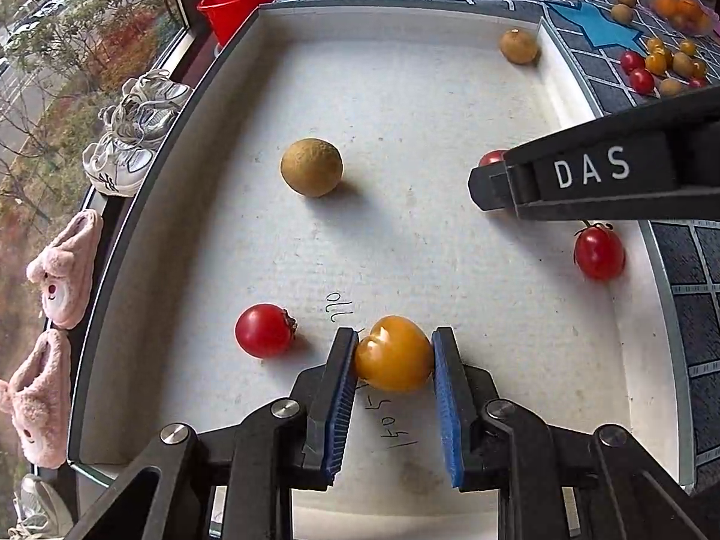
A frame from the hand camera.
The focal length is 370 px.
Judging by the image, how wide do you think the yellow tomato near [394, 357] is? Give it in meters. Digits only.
0.022
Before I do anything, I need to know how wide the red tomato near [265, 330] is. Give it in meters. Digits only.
0.019
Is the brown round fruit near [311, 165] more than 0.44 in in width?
yes
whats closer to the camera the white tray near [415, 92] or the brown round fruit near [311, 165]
brown round fruit
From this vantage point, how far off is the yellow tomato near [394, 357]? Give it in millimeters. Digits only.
105
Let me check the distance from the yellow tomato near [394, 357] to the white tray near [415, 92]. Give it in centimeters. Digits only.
16.0
